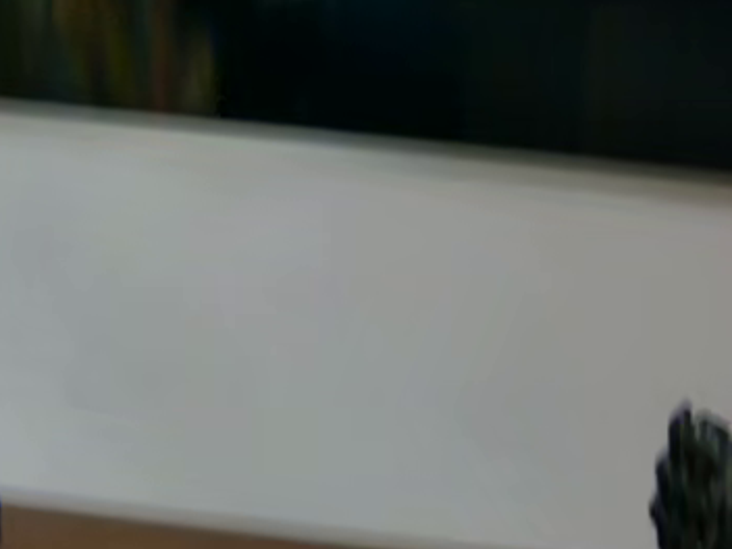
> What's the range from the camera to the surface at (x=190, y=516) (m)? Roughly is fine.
0.65 metres
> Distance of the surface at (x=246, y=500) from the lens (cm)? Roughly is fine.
66 centimetres
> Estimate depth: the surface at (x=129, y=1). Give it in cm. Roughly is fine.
59 centimetres
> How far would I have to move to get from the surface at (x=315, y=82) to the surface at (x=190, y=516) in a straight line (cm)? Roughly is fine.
43 centimetres
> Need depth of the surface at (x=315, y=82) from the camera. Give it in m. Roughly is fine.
0.63 metres
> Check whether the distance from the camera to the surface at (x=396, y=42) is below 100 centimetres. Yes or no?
yes
